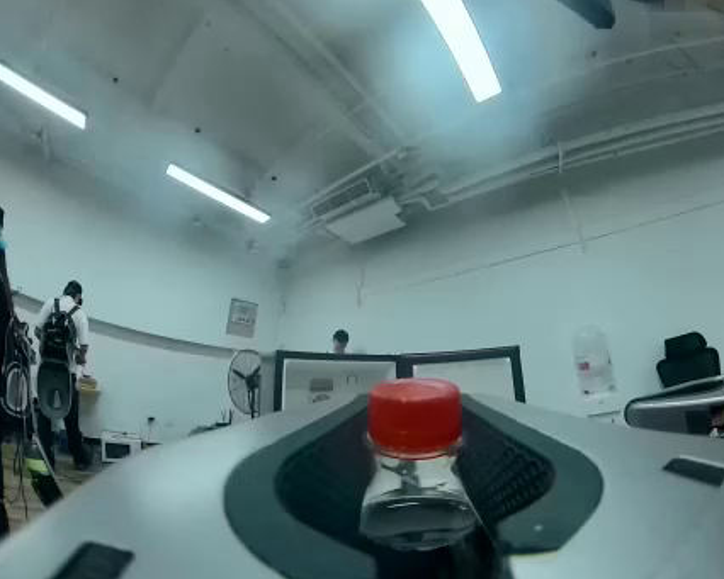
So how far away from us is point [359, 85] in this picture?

189.8 cm

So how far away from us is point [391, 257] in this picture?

333.1 cm

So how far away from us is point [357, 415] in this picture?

8.8 cm

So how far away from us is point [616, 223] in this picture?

159.4 cm

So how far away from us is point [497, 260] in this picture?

236.6 cm

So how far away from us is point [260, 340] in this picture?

430.6 cm

